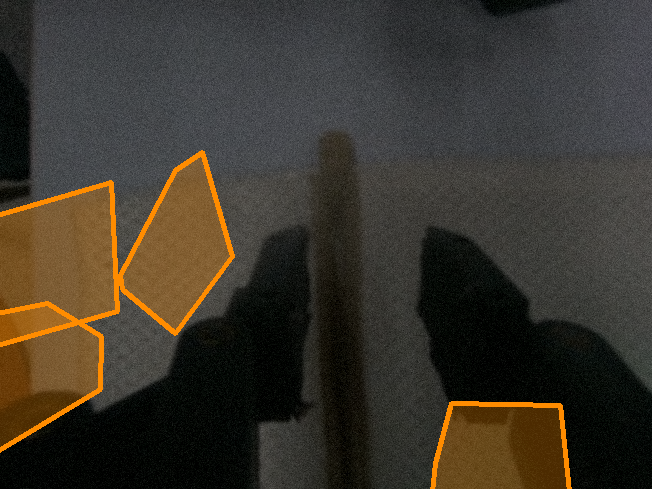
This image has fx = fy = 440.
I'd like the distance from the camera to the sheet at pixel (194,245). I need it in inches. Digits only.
5.5

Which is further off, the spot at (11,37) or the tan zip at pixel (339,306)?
spot at (11,37)

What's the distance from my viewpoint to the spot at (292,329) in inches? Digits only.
3.2

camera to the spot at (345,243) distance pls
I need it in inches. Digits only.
5.5

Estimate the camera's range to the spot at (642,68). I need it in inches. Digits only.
6.1

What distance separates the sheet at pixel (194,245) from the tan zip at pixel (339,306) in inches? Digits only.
1.9

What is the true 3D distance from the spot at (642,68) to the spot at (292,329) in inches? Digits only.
6.2

